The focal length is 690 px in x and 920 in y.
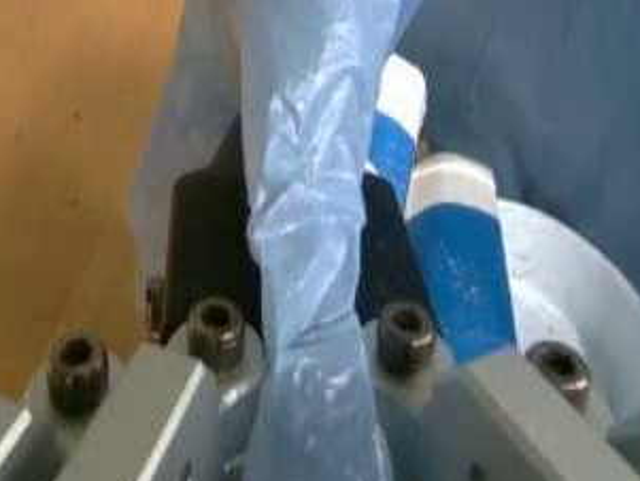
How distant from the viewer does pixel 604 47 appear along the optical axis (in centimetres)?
23.3

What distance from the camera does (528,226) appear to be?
0.253m

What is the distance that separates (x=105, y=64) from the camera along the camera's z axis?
1.514 ft

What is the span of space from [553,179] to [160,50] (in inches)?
12.11

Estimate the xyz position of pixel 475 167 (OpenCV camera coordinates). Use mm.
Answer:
(50, -19, 236)

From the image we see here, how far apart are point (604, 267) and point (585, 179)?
0.077 feet

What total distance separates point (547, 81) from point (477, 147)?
0.098 feet

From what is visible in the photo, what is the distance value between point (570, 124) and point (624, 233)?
1.32 inches

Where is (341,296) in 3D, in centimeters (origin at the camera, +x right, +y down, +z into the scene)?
(0.3, 0.6, 9.9)

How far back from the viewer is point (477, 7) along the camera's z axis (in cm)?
23.7

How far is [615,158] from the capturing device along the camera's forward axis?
0.819 ft

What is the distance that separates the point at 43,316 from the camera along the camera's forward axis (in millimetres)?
400

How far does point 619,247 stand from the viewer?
258mm

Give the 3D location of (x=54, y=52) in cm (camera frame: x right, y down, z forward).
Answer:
(-18.6, -9.8, 45.3)

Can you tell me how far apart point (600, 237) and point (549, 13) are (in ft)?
0.214

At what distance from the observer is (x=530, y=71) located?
246mm

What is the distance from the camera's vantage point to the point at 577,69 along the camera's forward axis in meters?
0.240
